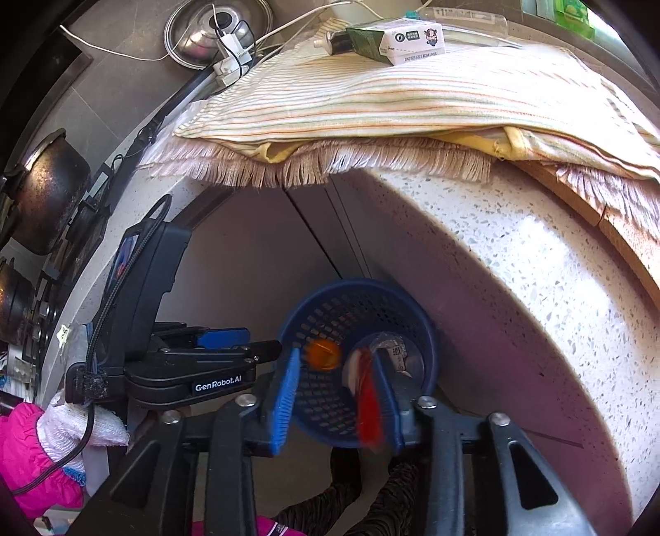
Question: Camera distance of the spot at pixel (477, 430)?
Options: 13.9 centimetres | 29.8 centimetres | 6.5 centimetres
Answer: 6.5 centimetres

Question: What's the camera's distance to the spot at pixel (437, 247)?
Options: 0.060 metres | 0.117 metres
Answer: 0.117 metres

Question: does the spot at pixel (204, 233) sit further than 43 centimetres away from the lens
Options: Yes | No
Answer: No

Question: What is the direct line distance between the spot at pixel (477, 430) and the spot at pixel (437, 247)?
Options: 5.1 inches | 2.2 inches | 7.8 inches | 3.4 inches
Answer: 3.4 inches

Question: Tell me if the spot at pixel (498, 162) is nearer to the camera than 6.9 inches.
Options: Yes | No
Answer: Yes

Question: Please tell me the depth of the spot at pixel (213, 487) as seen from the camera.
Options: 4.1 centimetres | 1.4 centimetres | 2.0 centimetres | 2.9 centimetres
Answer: 4.1 centimetres

